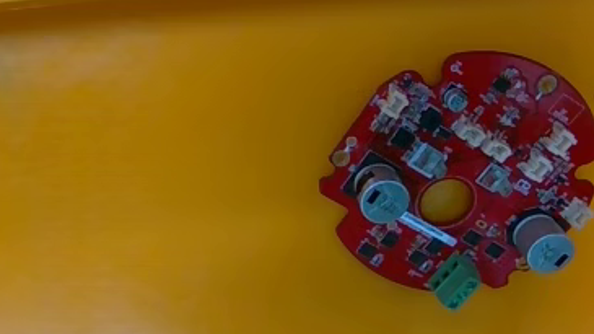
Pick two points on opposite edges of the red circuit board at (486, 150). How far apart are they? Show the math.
Actual span ≈ 9.0 cm
Edge pixels: (353, 253), (570, 87)
Span in the image = √((570 − 353)² + (253 − 87)²) = 273 px
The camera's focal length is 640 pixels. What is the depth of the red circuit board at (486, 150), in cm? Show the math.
Distance = focal length × actual span ÷ span in the image = 640 × 9.0 ÷ 273 = 21.1 cm
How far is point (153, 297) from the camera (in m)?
0.245
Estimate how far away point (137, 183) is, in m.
0.227
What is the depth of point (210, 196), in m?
0.230
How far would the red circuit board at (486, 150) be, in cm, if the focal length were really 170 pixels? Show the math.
Distance = focal length × actual span ÷ span in the image = 170 × 9.0 ÷ 273 = 5.6 cm
